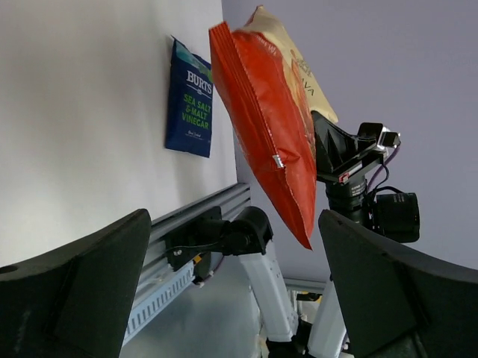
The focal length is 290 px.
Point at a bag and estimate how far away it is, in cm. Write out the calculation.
Position in the image: (190, 100)
Edge pixels: (187, 152), (194, 54)
Span in the image = sqrt((194 - 187)^2 + (152 - 54)^2) = 98 px
Real span ≈ 18.1 cm
Depth = focal length * real span / span in the image = 290 * 18.1 / 98 = 53.6 cm
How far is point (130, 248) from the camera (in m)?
0.123
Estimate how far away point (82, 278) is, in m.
0.086
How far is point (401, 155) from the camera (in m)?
0.697
